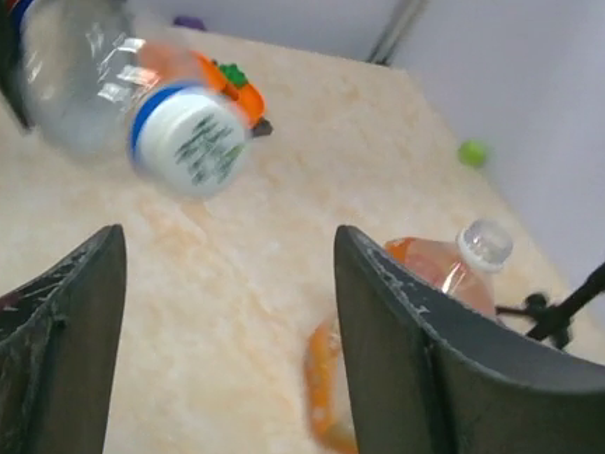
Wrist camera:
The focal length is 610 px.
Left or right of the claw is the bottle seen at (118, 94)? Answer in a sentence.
The lateral correction needed for the bottle seen at (118, 94) is to the left.
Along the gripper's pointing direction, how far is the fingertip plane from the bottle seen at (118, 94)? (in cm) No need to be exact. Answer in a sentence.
For the fingertips to be even with the bottle seen at (118, 94), the arm must advance 5 centimetres.
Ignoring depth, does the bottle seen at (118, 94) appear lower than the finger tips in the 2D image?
No.
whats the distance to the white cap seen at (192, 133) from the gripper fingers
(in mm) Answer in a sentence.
The Euclidean distance from the gripper fingertips to the white cap seen at (192, 133) is 31 millimetres.
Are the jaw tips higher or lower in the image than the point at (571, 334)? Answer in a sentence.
In the image, the jaw tips appear higher than the point at (571, 334).
